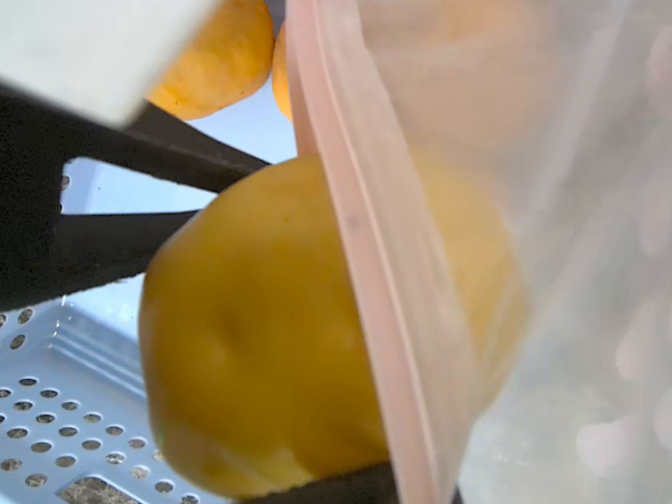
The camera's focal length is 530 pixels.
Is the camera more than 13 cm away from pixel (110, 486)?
yes
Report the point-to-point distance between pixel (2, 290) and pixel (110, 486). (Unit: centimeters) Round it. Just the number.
18
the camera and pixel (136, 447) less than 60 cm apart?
yes
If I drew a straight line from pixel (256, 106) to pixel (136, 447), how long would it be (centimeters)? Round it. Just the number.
18
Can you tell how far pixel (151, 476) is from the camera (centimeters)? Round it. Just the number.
29
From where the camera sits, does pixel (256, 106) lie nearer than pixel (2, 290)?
no
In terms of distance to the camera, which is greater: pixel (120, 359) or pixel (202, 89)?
pixel (120, 359)
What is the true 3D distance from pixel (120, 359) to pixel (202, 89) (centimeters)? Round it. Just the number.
17
